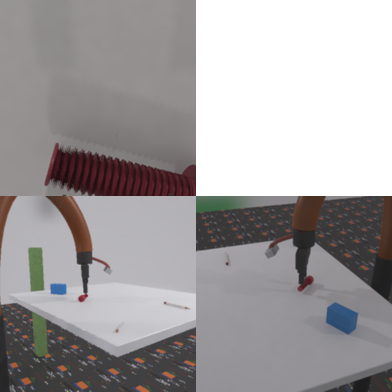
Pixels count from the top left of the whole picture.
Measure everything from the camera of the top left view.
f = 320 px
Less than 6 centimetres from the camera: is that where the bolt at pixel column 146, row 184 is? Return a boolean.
False
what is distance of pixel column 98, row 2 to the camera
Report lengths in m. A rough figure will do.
Relative to the camera, pixel column 98, row 2 sits at a depth of 0.12 metres.
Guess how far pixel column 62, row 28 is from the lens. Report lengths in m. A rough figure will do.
The depth of pixel column 62, row 28 is 0.13 metres.
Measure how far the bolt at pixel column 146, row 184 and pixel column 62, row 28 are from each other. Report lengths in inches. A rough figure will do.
In the real scene, the bolt at pixel column 146, row 184 and pixel column 62, row 28 are separated by 3 inches, point to point.
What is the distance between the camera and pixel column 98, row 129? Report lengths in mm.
Seen from the camera, pixel column 98, row 129 lies at a depth of 151 millimetres.
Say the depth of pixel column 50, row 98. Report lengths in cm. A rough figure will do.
Pixel column 50, row 98 has a depth from the camera of 14 centimetres.
